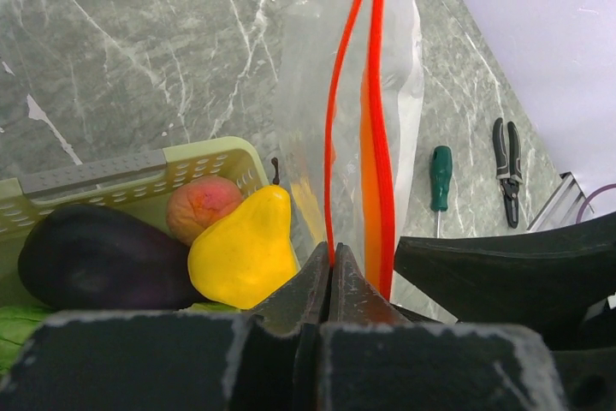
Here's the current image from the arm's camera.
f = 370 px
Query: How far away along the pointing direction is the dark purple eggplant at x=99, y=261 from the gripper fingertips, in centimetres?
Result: About 3.8 centimetres along the axis.
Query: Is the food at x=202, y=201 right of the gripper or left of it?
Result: Left, that's it.
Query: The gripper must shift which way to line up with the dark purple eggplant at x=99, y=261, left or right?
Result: Pretty sure it's left.
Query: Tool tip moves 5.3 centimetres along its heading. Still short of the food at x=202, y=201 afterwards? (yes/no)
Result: Yes
